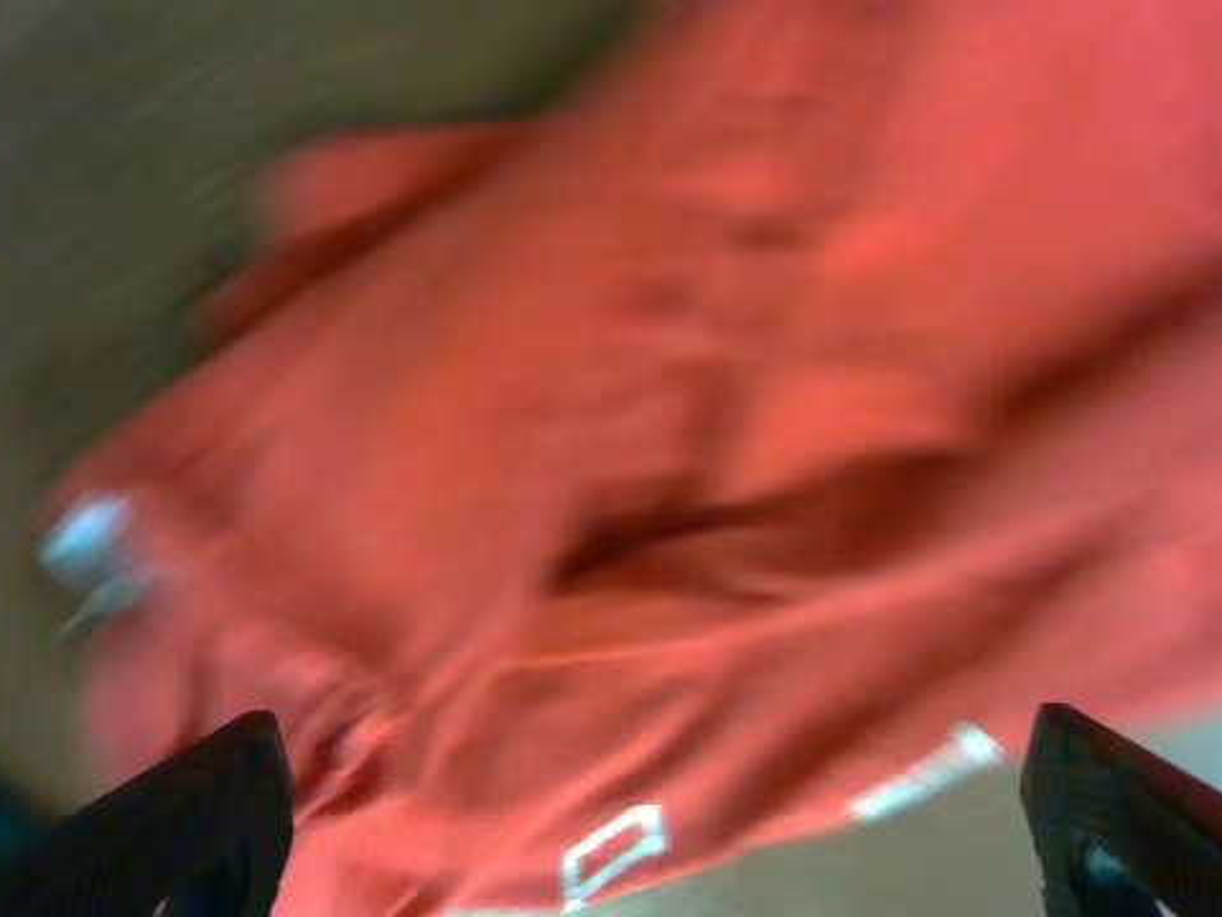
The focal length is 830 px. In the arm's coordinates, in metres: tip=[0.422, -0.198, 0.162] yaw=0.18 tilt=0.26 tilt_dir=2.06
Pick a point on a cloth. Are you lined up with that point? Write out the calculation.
Cloth: pixel (810, 406)
Where the gripper would land: (703, 467)
Offset right in the image ~ 0.031 m
Offset up in the image ~ 0.020 m
Image right, in the arm's axes = (cos(yaw), sin(yaw)) = (cos(0.18), sin(0.18)) = (0.984, 0.179)
Image up, in the arm's axes = (-sin(yaw), cos(yaw)) = (-0.179, 0.984)
Move = offset right * image right + offset up * image up = 0.031 * (0.984, 0.179) + 0.020 * (-0.179, 0.984) = (0.027, 0.025) m
New position = tip + move = (0.422, -0.198) + (0.027, 0.025) = (0.449, -0.173) m
Distance to move = sqrt(0.027**2 + 0.025**2) = 0.037 m
Lined up (within 0.02 m)? 0.037 >= 0.02, so no
